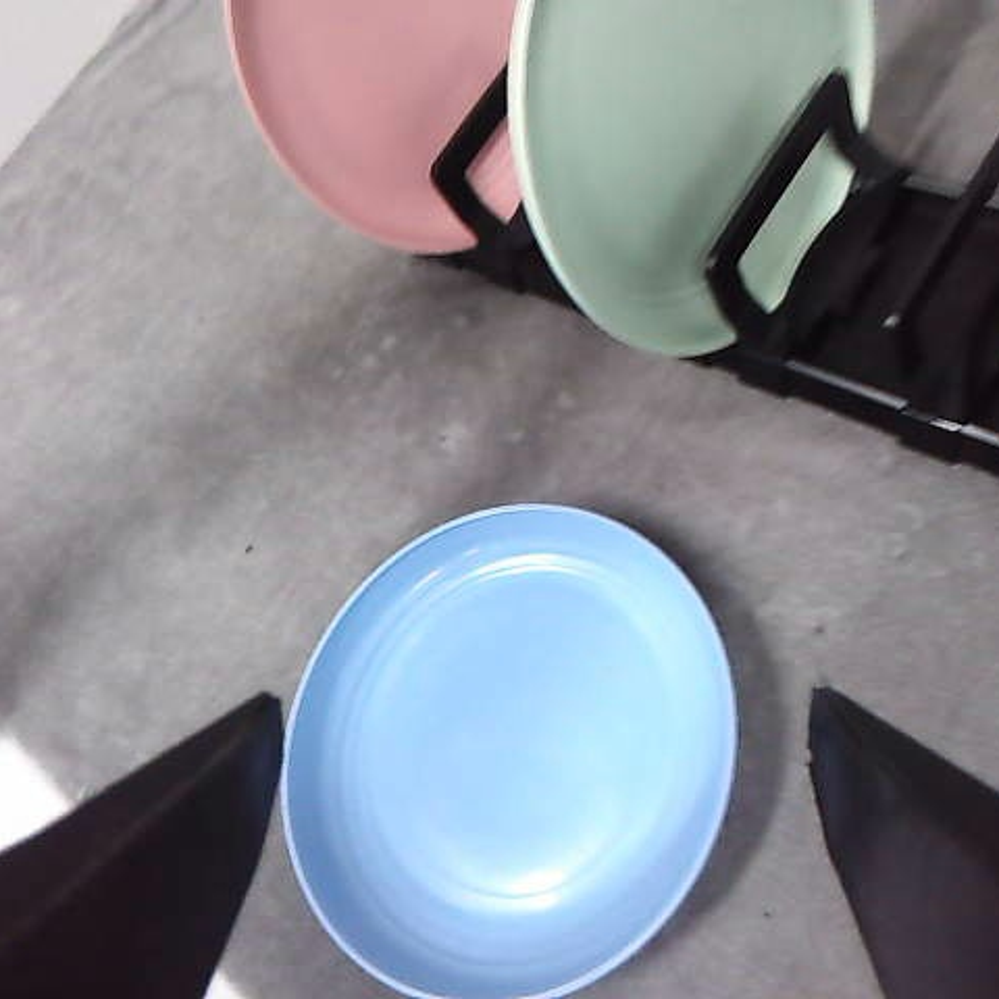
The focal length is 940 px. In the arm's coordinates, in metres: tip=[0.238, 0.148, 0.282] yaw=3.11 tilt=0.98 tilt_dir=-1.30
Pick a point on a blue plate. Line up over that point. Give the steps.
Blue plate: at (513, 746)
Where the gripper would land: (845, 937)
Error right in the image ≈ -0.118 m
Error up in the image ≈ 0.073 m
Image right, in the arm's axes = (cos(yaw), sin(yaw)) = (cos(3.11), sin(3.11)) = (-1.000, 0.032)
Image up, in the arm's axes = (-sin(yaw), cos(yaw)) = (-0.032, -1.000)
Move = error right * image right + error up * image up = -0.118 * (-1.000, 0.032) + 0.073 * (-0.032, -1.000) = (0.116, -0.077) m
Target = tip + move = (0.238, 0.148) + (0.116, -0.077) = (0.354, 0.071) m
Distance to move = sqrt(0.116^2 + (-0.077)^2) = 0.139 m
Lined up before moving (within 0.02 m)? 0.139 >= 0.02, so no
